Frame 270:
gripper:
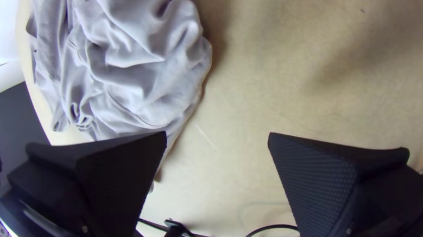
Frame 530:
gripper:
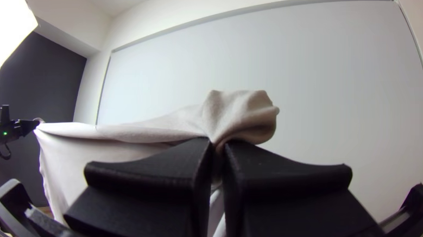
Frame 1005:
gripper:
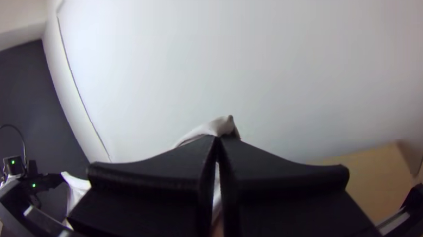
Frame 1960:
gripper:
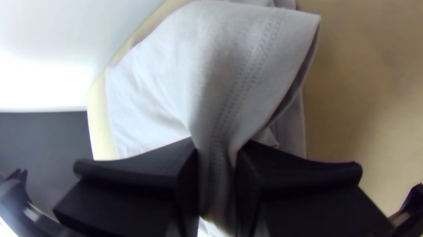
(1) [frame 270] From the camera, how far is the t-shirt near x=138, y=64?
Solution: Close to 13.3 cm.
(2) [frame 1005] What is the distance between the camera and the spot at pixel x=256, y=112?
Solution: 60.7 cm from the camera.
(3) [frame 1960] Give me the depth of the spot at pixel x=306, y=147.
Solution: I'd say 10.4 cm.
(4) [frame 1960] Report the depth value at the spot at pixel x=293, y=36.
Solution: Maybe 8.1 cm.
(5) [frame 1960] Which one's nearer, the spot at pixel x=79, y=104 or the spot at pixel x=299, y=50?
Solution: The spot at pixel x=299, y=50 is the nearer one.
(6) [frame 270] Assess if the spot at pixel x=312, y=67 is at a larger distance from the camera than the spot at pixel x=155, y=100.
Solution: No
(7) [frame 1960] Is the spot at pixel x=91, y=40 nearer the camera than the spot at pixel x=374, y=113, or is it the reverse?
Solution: That's the spot at pixel x=374, y=113.
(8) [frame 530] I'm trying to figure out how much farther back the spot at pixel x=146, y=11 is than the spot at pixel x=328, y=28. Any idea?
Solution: Roughly 60.8 cm farther from the camera.
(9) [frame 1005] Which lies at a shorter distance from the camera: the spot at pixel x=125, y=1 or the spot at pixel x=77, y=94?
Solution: The spot at pixel x=125, y=1 sits closer.
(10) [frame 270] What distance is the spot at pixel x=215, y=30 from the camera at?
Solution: 12.6 cm from the camera.
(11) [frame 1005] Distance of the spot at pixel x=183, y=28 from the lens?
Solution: 56.1 cm from the camera.
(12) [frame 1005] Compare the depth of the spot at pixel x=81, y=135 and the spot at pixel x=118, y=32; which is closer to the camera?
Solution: That would be the spot at pixel x=118, y=32.
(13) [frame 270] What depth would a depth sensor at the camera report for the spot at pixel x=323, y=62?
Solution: The depth is 10.8 cm.
